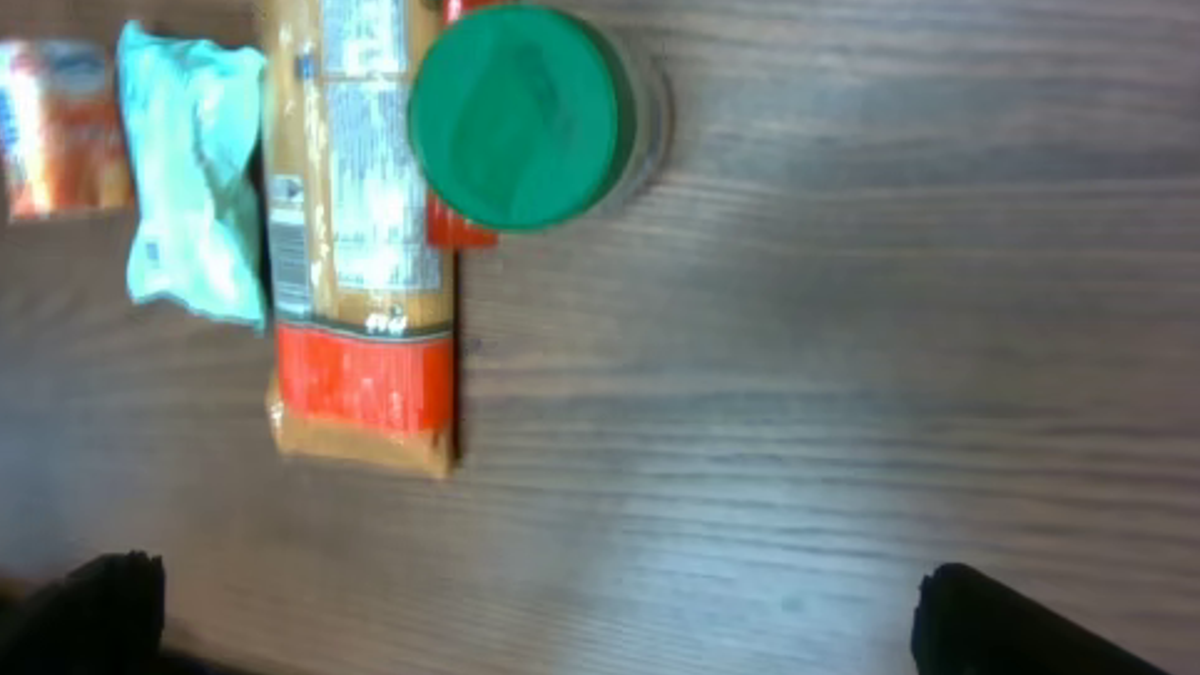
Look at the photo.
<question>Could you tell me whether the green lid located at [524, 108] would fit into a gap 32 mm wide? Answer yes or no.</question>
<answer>no</answer>
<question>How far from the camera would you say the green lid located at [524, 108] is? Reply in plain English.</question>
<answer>The green lid located at [524, 108] has a depth from the camera of 23.1 cm.</answer>
